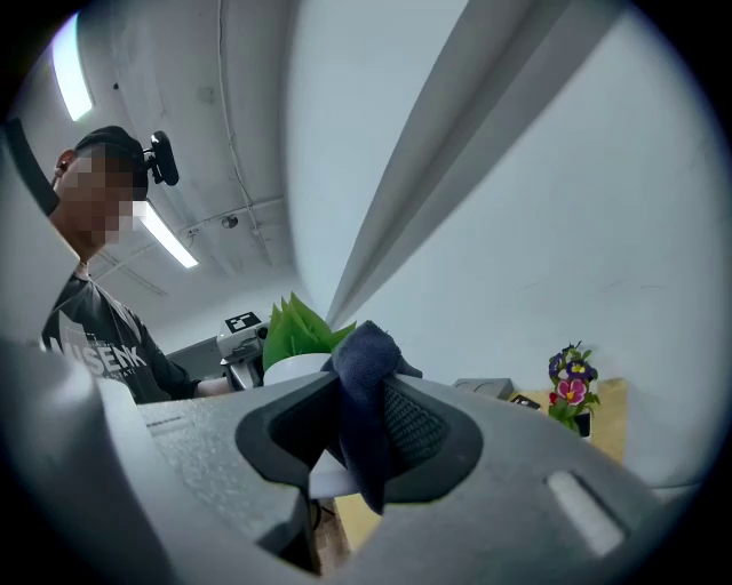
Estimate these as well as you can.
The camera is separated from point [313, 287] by 192.7 centimetres.
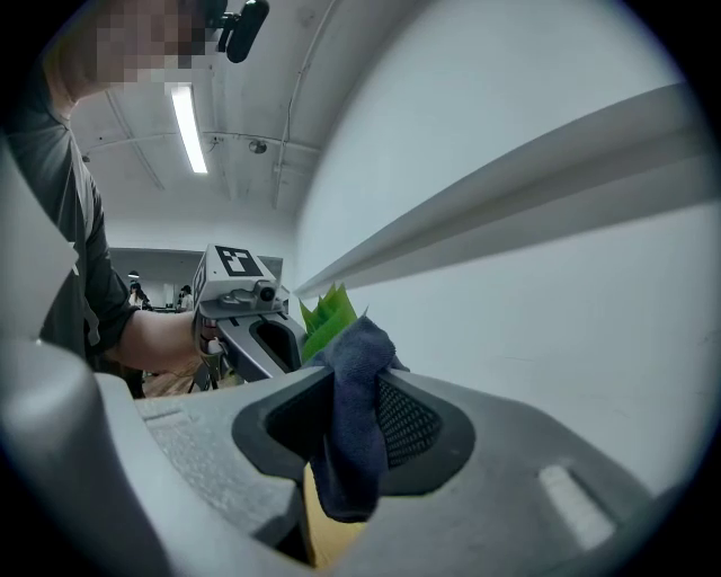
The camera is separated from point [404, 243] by 69.5 centimetres.
